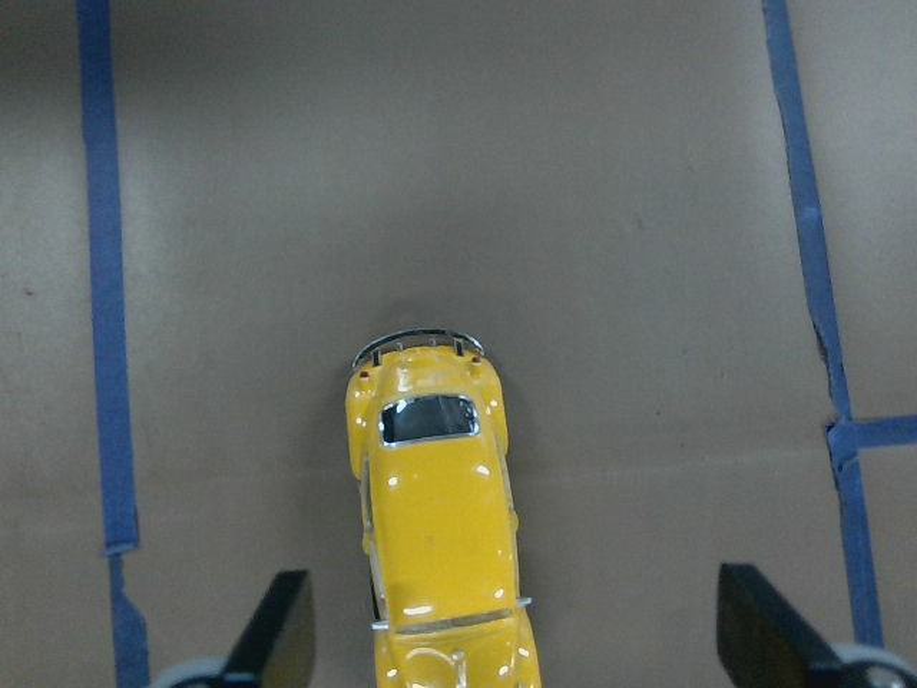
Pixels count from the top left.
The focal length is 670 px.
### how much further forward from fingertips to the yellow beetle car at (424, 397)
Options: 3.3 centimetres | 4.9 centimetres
3.3 centimetres

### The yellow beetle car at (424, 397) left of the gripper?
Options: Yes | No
Yes

